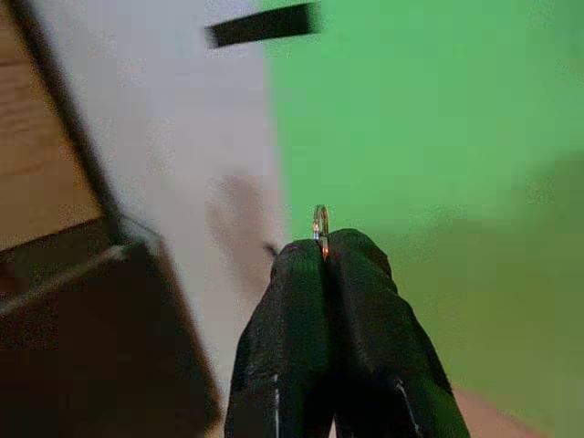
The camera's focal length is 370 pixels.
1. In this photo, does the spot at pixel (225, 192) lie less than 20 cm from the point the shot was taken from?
nope
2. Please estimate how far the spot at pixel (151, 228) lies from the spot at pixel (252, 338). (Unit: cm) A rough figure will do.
62 cm
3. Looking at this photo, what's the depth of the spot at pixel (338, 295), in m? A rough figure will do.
0.07 m
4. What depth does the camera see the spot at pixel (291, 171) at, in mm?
297 mm
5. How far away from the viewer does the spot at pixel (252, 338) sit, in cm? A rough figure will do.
6 cm
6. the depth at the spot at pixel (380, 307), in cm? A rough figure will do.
6 cm
